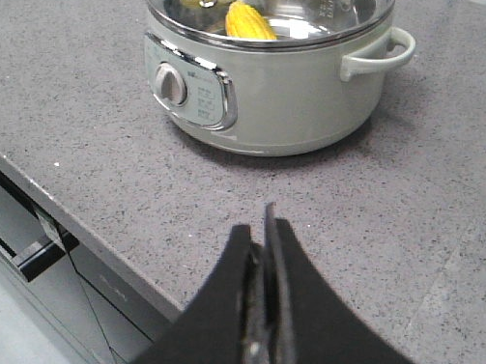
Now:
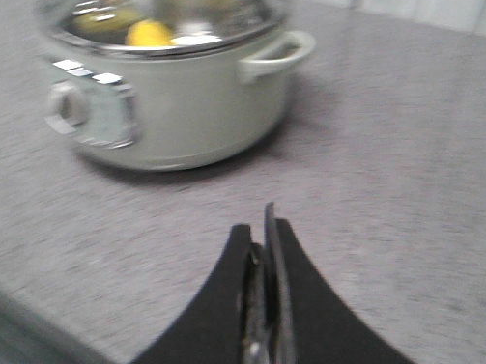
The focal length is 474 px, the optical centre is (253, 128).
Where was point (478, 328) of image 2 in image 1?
out of view
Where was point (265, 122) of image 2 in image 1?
[359, 117]
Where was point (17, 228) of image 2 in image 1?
[118, 195]
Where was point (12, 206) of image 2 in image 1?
[113, 173]
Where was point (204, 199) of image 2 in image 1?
[292, 188]
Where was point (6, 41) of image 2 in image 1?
[106, 7]
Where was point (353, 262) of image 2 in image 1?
[442, 273]
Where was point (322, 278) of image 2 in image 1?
on the gripper
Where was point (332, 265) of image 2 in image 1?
[421, 273]
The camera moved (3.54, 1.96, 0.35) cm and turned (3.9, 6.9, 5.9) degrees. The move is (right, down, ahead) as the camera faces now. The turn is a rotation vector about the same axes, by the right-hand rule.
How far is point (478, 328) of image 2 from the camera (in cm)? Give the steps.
Match in image 1: out of view, so can't triangulate
Estimated depth ≈ 33.7 cm
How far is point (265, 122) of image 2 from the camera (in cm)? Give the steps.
Match in image 1: (359, 117)
Lens distortion: small
Without the rotation = (359, 117) rotated by (-3.9, -6.9, -5.9) degrees = (300, 141)
Shift in x = 300 − 265 = 35 px
Pixels from centre = 300 − 253 = 47 px
Depth = (focal length × move right − pixels from centre × move ahead) ÷ shift = (474 × 3.54 − 47 × 0.35) ÷ 35 = (1677.96 − 16.45) ÷ 35 = 1661.51 ÷ 35 = 47.5 cm
